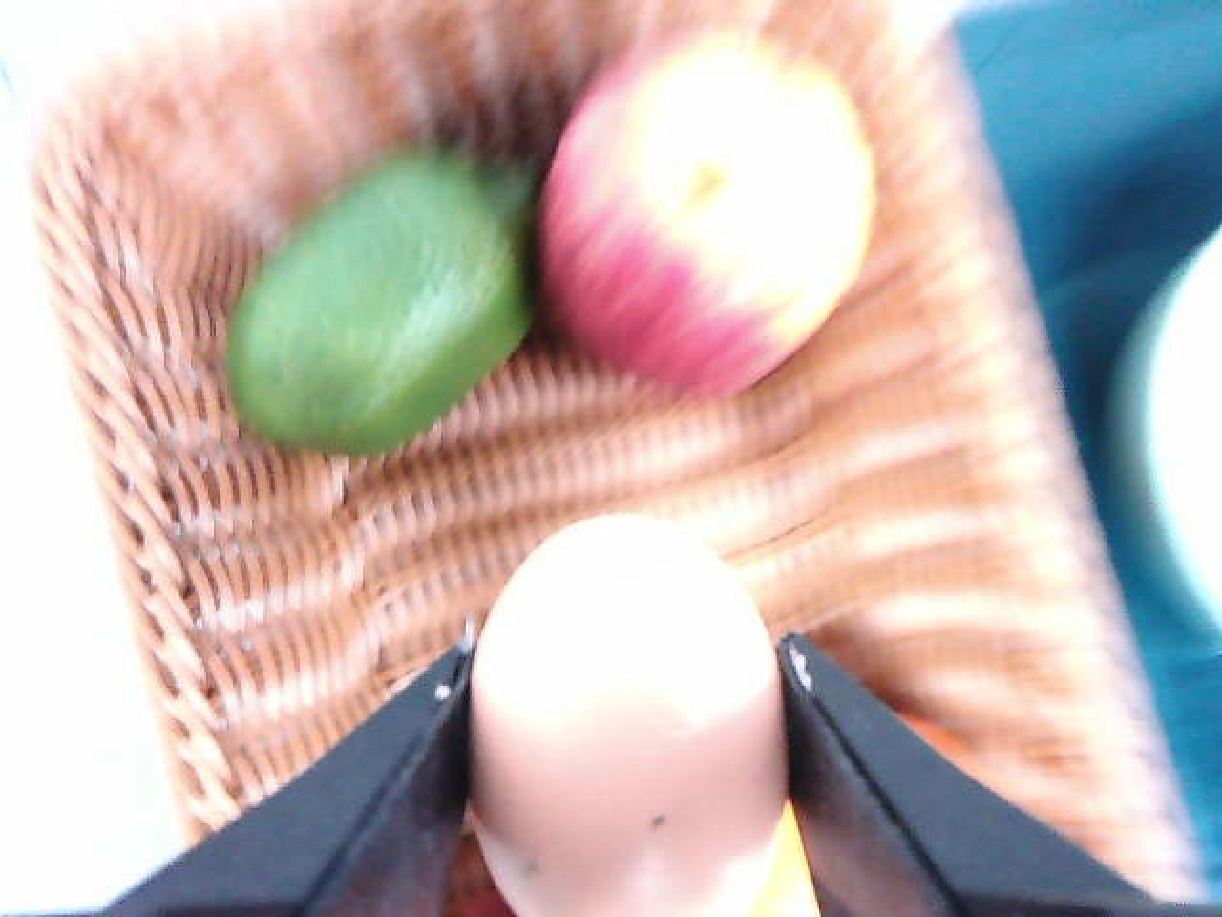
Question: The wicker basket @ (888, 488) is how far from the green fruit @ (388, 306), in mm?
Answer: Around 129 millimetres

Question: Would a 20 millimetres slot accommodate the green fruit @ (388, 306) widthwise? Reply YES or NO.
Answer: NO

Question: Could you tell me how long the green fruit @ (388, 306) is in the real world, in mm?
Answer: Around 86 millimetres

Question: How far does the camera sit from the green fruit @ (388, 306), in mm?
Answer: Around 186 millimetres

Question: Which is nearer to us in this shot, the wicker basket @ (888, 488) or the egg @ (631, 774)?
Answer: The egg

